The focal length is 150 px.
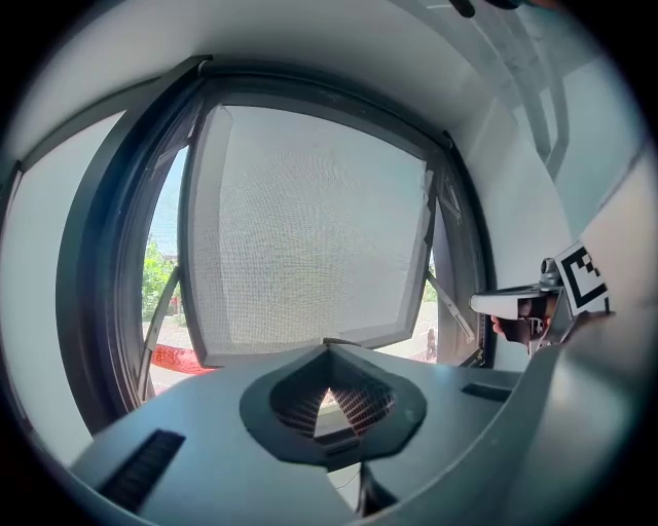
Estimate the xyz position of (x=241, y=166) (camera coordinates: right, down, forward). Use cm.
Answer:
(-22.5, -24.4, 32.8)

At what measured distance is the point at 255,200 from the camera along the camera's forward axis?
35.8 cm

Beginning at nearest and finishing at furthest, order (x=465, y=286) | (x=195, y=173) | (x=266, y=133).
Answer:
1. (x=195, y=173)
2. (x=266, y=133)
3. (x=465, y=286)

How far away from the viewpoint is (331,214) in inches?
17.01

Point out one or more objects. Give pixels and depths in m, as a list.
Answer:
- screen (309,225): 0.417 m

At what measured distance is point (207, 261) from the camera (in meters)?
0.339

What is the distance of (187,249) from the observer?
0.296 meters

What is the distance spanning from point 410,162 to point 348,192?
314 millimetres

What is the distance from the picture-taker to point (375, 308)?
1.792 feet

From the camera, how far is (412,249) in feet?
1.811

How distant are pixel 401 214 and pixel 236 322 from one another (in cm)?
63.6

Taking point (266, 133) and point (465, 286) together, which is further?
point (465, 286)

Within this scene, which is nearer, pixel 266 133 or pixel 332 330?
pixel 266 133

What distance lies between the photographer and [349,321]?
1.694ft

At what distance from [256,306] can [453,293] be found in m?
0.656

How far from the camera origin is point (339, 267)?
1.537ft

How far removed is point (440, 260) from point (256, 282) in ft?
2.143

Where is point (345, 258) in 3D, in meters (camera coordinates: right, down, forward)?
(0.050, -0.012, 0.471)
